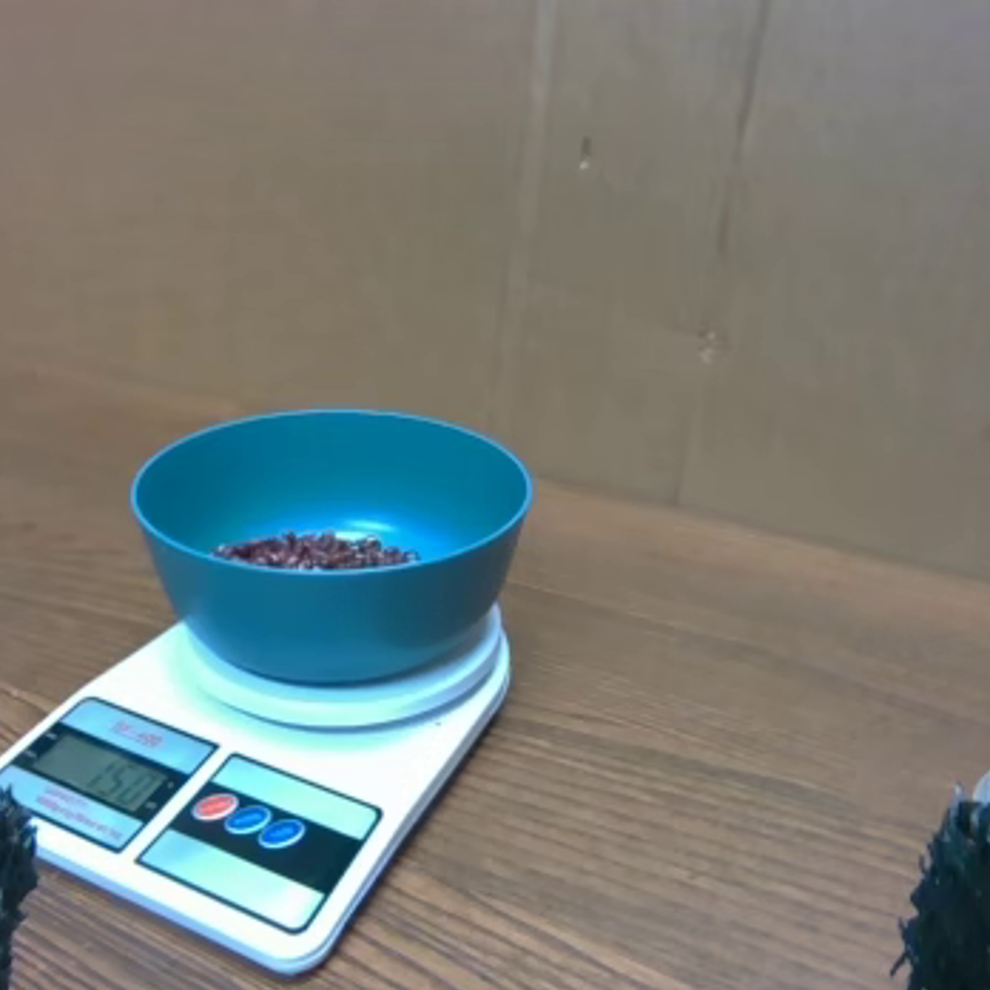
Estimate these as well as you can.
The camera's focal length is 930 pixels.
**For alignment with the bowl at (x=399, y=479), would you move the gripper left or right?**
Left

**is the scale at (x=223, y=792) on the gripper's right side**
Nope

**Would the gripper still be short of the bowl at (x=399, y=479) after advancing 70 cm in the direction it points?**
Nope

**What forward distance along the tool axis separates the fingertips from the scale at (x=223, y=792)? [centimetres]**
19.1 cm

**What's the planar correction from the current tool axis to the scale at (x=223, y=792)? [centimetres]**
Left by 9.7 cm; down by 16.3 cm

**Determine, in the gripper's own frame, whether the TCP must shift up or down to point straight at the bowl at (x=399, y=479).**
Down

